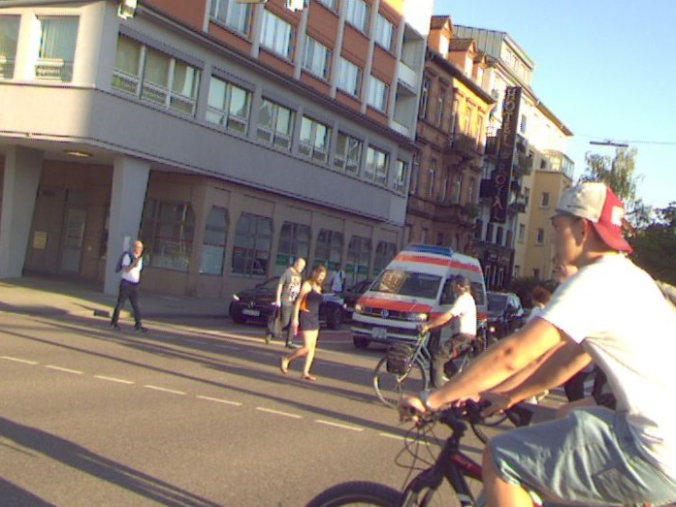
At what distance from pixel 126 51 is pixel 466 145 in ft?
103

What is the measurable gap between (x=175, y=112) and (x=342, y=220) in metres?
14.6

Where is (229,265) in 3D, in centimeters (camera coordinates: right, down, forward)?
(-392, 38, 3410)

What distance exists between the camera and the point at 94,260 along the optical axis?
3373cm

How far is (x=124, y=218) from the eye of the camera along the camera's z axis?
28.2m

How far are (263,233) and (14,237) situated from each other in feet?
31.9

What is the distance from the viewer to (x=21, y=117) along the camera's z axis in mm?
26803

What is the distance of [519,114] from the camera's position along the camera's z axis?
69.4 m

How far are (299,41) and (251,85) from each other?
14.9ft

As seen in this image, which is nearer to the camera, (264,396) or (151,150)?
(264,396)

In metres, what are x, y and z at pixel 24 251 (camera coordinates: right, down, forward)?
(-10.02, -0.08, 30.50)

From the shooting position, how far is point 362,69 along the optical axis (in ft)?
142

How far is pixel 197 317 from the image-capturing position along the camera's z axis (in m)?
26.5

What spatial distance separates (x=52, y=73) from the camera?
87.7 feet

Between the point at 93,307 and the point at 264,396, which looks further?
the point at 93,307

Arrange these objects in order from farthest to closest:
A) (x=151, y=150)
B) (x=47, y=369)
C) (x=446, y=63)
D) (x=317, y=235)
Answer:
(x=446, y=63)
(x=317, y=235)
(x=151, y=150)
(x=47, y=369)

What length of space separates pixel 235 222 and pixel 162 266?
2.97 metres

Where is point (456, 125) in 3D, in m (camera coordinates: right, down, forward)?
(6.93, -7.26, 56.44)

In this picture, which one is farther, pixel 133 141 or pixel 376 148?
pixel 376 148

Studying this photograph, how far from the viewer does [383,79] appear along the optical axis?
45573mm

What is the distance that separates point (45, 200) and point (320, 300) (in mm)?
23757

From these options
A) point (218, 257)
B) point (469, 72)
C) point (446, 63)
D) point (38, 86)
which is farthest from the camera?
point (469, 72)

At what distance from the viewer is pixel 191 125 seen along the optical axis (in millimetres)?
30312
